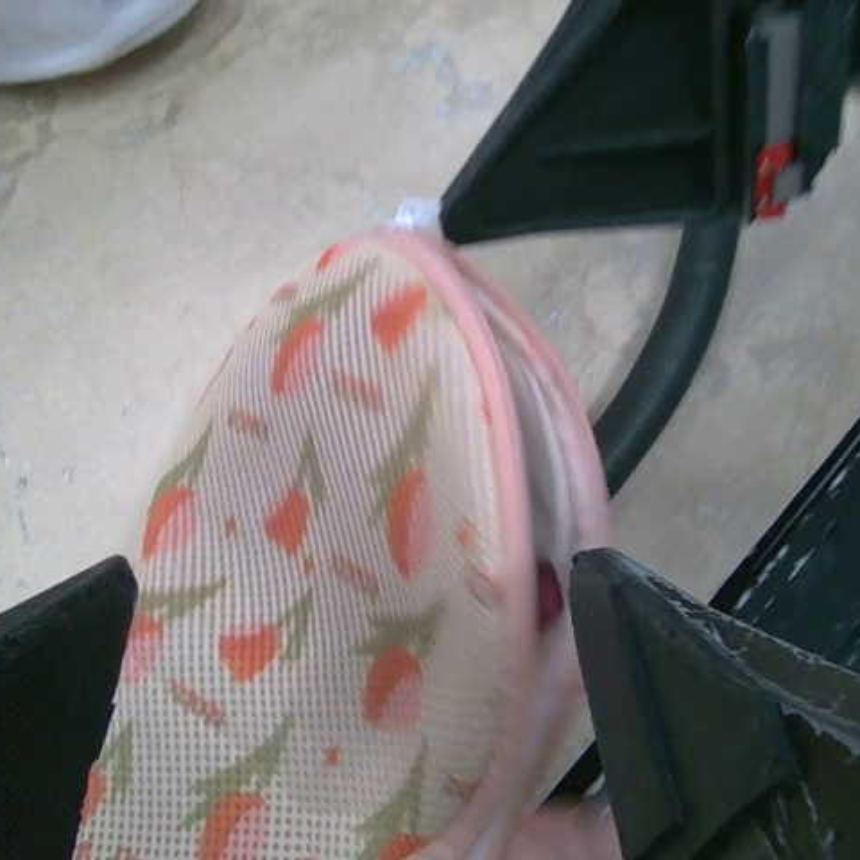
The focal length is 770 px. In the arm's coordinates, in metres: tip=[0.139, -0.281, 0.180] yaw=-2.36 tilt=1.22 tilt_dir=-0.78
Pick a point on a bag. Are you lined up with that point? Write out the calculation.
Bag: at (346, 712)
Where the gripper would land if lowered vertically: (378, 620)
Error right in the picture: about -0.010 m
Error up in the picture: about -0.023 m
Picture right, in the arm's axes = (cos(yaw), sin(yaw)) = (cos(-2.36), sin(-2.36)) = (-0.710, -0.704)
Picture up, in the arm's axes = (-sin(yaw), cos(yaw)) = (0.704, -0.710)
Move = error right * picture right + error up * picture up = -0.010 * (-0.710, -0.704) + (-0.023) * (0.704, -0.710) = (-0.009, 0.023) m
Target = tip + move = (0.139, -0.281) + (-0.009, 0.023) = (0.130, -0.258) m
Length of the move = sqrt((-0.009)^2 + 0.023^2) = 0.025 m
Lined up (within 0.02 m)? 0.025 >= 0.02, so no
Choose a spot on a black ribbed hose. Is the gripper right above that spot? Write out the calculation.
Black ribbed hose: at (631, 421)
Where the gripper would land if lowered vertically: (378, 620)
Error right in the picture: about 0.098 m
Error up in the picture: about 0.093 m
Picture right, in the arm's axes = (cos(yaw), sin(yaw)) = (cos(-2.36), sin(-2.36)) = (-0.710, -0.704)
Picture up, in the arm's axes = (-sin(yaw), cos(yaw)) = (0.704, -0.710)
Move = error right * picture right + error up * picture up = 0.098 * (-0.710, -0.704) + 0.093 * (0.704, -0.710) = (-0.004, -0.135) m
Target = tip + move = (0.139, -0.281) + (-0.004, -0.135) = (0.135, -0.416) m
Length of the move = sqrt((-0.004)^2 + (-0.135)^2) = 0.135 m
Lined up (within 0.02 m)? 0.135 >= 0.02, so no
